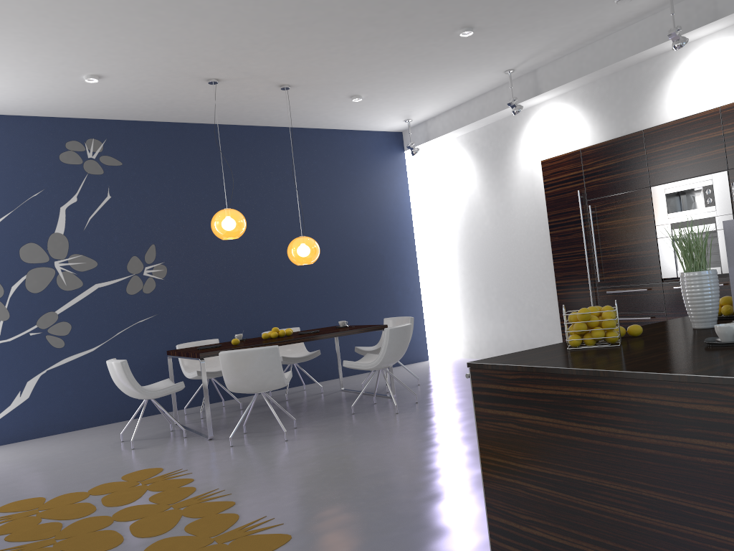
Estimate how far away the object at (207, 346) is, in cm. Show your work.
Opposite edges: (197, 348), (220, 344)
Real size ≈ 23.2 cm
Apparent size = √((220 − 197)² + (348 − 344)²) = 23 px
Focal length ≈ 640 px
Distance = focal length × real size / apparent size = 640 × 23.2 / 23 = 645.6 cm
